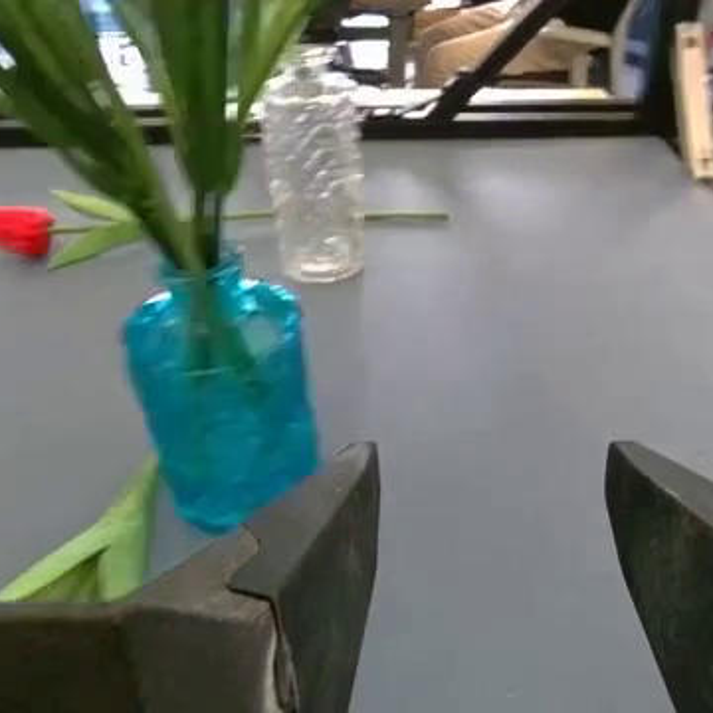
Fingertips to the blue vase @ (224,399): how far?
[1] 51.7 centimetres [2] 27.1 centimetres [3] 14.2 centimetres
[3]

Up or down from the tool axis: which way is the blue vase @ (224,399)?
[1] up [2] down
[2]

